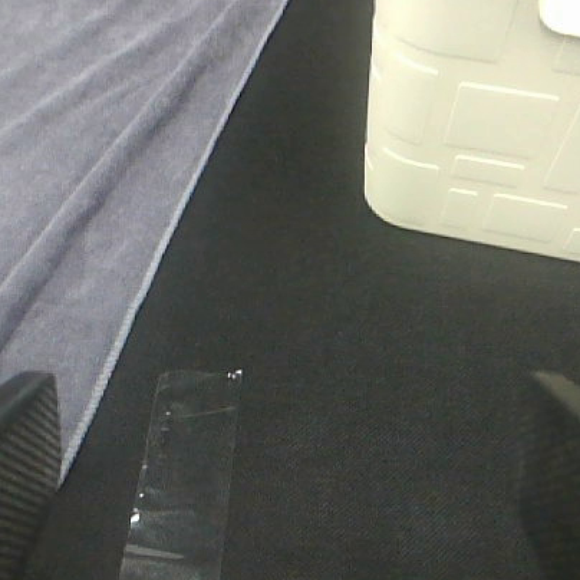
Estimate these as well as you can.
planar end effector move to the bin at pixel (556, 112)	14 cm to the right; 0 cm up
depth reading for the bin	35 cm
